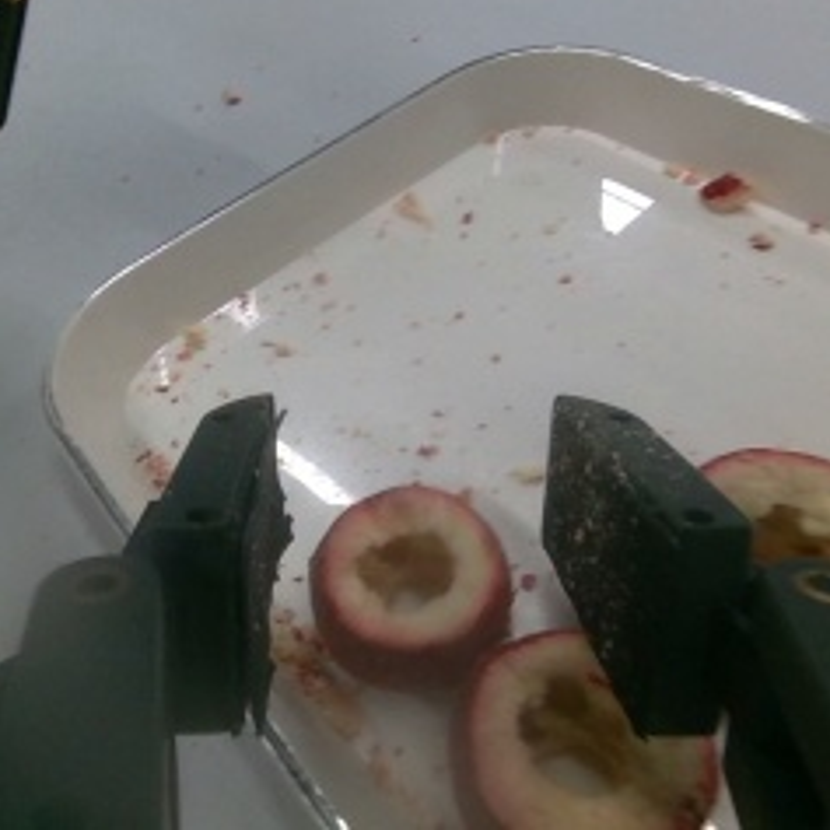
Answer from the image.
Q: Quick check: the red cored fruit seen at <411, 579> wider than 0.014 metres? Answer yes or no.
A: yes
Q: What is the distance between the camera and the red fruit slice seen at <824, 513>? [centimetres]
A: About 9.6 centimetres.
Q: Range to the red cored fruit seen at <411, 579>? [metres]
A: Maybe 0.104 metres.
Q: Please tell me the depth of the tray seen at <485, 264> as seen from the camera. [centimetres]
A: It's roughly 16.2 centimetres from the lens.
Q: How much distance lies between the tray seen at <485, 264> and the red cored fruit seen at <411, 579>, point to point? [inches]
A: They're about 3.2 inches apart.
